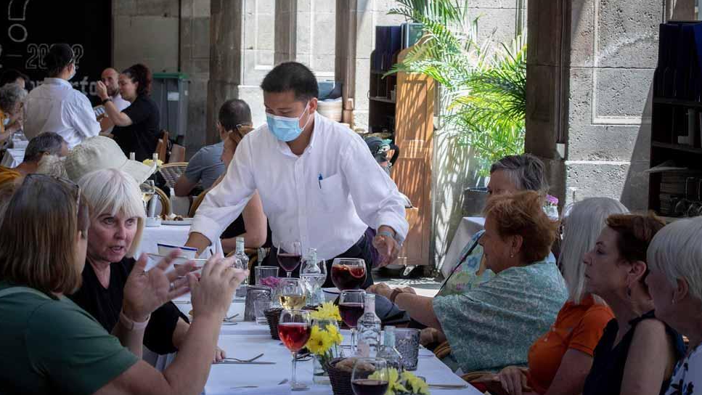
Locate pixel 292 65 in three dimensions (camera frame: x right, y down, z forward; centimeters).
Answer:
(-24, -53, 461)

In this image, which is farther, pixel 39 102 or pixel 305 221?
pixel 39 102

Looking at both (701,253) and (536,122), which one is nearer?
(701,253)

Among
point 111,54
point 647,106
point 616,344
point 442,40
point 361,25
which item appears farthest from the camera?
point 111,54

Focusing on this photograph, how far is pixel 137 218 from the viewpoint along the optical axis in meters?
3.35

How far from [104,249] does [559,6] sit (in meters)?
4.55

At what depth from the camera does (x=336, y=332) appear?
2.90 meters

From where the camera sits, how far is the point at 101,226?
10.7 ft

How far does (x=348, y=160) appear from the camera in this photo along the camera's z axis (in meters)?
4.78

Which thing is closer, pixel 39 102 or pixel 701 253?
pixel 701 253

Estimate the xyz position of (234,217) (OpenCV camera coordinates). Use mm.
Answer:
(-499, 85, 4870)

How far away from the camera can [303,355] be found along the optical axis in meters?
3.30

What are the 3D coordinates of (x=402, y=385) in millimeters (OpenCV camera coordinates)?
(108, 396, 2406)

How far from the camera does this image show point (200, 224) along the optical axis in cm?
465

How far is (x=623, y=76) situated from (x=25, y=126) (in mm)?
4804

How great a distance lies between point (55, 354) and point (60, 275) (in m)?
0.18

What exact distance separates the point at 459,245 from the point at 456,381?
4.45m

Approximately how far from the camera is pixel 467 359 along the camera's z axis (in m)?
3.72

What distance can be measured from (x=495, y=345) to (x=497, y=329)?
0.21ft

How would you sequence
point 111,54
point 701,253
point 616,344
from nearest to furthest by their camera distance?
point 701,253, point 616,344, point 111,54

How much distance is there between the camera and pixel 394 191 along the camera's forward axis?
4.77m

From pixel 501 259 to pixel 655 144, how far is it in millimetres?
2414

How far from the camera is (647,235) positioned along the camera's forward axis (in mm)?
3052
